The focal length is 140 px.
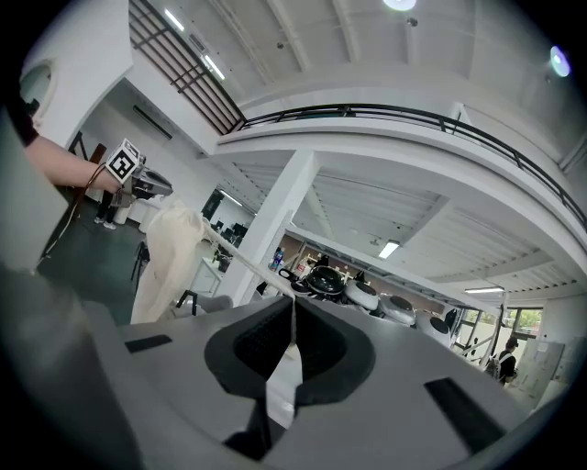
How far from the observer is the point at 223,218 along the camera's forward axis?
5.398m

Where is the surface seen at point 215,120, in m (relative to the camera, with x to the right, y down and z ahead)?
(-1.724, -2.343, 2.266)

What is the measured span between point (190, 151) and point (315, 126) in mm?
3546

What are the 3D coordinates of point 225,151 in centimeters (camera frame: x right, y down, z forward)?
(-127.5, -141.8, 216.1)

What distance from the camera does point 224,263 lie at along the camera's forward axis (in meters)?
2.362

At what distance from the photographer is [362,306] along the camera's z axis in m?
0.831

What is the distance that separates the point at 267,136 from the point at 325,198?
1497mm

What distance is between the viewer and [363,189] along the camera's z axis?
71.49 inches

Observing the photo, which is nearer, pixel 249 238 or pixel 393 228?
pixel 249 238

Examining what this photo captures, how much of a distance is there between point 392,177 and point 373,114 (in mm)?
1158

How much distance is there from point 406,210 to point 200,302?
2.655 metres

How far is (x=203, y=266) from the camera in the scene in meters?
2.416

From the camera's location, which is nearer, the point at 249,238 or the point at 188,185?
the point at 249,238

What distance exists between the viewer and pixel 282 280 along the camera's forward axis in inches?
41.69

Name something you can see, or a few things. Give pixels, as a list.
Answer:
- drawstring [243, 259]
- bag [169, 261]

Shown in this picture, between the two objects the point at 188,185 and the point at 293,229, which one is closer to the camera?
the point at 293,229

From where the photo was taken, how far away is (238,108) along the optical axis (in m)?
2.499

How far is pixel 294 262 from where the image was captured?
163.7 centimetres
